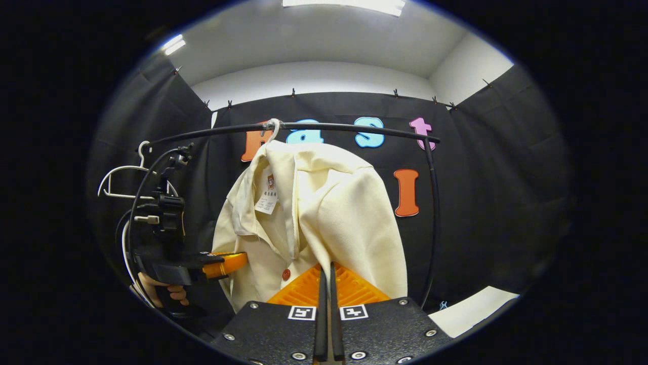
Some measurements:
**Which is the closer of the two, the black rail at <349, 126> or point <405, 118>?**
the black rail at <349, 126>

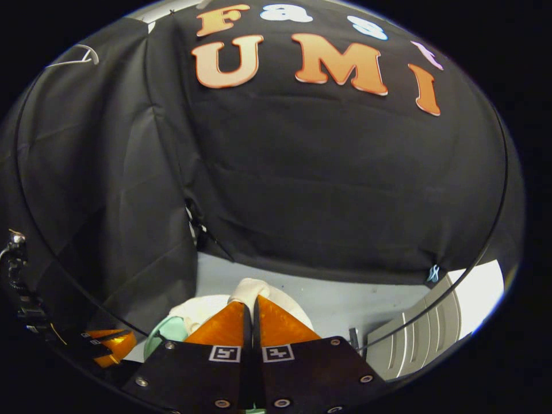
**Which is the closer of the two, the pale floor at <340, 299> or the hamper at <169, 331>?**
the hamper

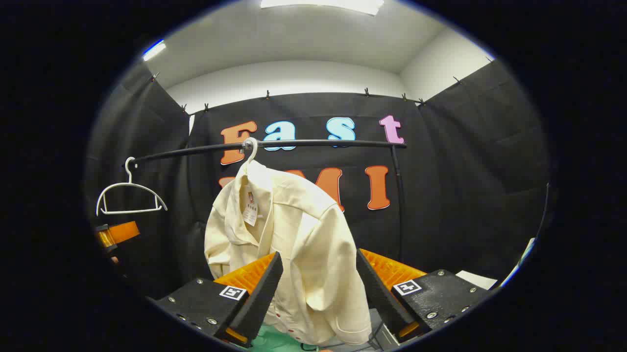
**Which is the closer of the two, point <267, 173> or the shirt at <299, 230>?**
the shirt at <299, 230>

